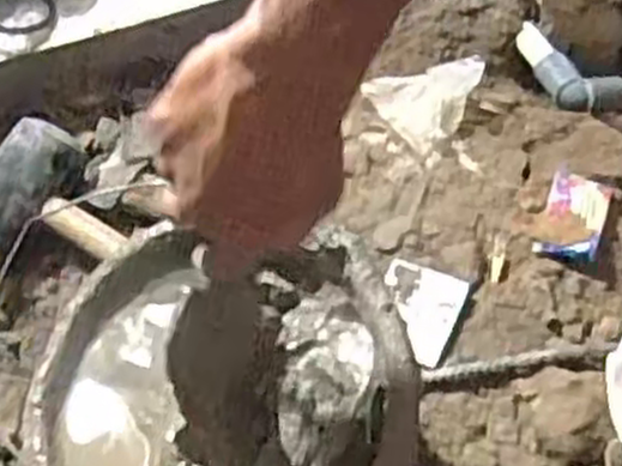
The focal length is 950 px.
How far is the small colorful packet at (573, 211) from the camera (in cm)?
74.8
